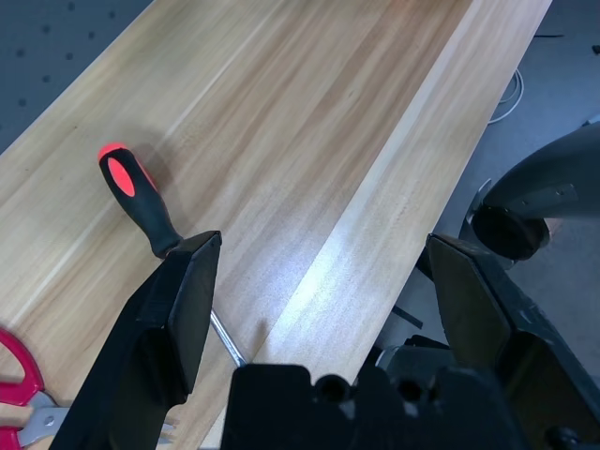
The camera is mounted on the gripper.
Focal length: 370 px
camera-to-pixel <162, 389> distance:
3 inches
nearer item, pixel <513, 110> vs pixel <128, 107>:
pixel <128, 107>
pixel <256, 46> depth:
11 inches
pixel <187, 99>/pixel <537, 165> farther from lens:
pixel <537, 165>
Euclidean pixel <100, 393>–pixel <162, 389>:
1 inch
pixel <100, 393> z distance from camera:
3 inches
